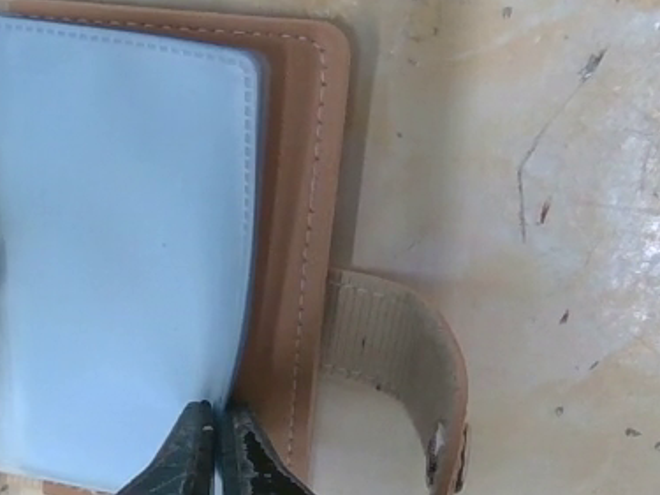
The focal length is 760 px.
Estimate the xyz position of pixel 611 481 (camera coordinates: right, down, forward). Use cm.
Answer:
(5.1, 4.3, 14.2)

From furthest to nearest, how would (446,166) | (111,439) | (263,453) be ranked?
(111,439) → (446,166) → (263,453)

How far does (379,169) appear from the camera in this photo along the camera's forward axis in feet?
0.430

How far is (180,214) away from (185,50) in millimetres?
28

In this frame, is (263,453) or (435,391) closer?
(263,453)

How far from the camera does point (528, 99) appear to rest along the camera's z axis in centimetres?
12.4

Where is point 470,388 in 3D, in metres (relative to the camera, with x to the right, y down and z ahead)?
(0.025, 0.026, 0.141)

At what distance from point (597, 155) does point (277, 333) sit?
6.2 centimetres

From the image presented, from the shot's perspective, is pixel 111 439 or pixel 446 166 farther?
pixel 111 439

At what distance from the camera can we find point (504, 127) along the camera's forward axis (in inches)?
4.96

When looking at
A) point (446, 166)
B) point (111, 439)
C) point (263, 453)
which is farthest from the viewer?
point (111, 439)

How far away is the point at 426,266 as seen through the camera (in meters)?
0.135

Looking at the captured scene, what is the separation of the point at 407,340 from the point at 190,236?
43 millimetres

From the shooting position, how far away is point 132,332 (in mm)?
144

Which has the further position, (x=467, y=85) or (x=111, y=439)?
(x=111, y=439)

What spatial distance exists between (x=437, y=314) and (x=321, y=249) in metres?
0.023

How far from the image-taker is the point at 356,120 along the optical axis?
129mm

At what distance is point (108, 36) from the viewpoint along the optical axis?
12.7cm

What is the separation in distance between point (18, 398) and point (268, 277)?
63mm

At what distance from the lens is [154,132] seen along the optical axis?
131mm

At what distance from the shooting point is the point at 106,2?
130 mm

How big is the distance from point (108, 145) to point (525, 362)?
8.3cm

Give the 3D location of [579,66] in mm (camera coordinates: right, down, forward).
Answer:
(37, -27, 122)
